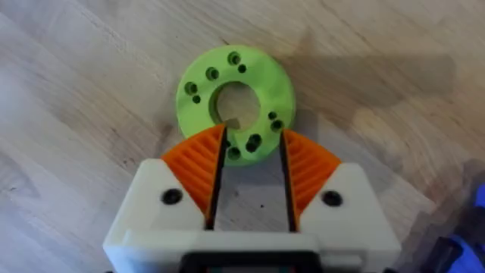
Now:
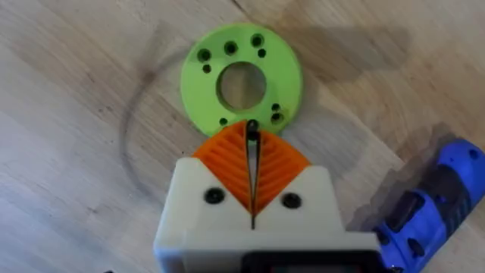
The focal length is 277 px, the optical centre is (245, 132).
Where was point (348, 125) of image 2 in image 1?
[367, 166]
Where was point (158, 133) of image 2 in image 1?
hidden
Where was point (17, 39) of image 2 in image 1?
[56, 104]
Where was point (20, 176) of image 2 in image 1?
[57, 224]
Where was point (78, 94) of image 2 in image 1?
[105, 148]
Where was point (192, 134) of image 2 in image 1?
hidden
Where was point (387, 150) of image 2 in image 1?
[414, 191]
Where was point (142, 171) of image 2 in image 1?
hidden
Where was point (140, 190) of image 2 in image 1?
hidden
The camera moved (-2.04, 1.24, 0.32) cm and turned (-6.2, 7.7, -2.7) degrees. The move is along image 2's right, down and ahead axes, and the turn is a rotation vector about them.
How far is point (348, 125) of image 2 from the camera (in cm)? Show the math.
Same point in image 1: (367, 166)
Lens distortion: small
Without the rotation = (367, 166) rotated by (6.2, -7.7, 2.7) degrees = (323, 139)
Parallax in x = 323 - 348 = -25 px
Pixels from centre = 323 - 245 = 78 px
Depth = (focal length · move right - pixels from centre · move ahead) / parallax = (277 · (-2.04) - 78 · 0.32) / (-25) = (-565.08 - 24.96) / (-25) = -590.04 / (-25) = 23.6 cm
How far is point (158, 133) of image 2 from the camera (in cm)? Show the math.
Same point in image 1: hidden, so can't triangulate
Estimated depth ≈ 22.9 cm
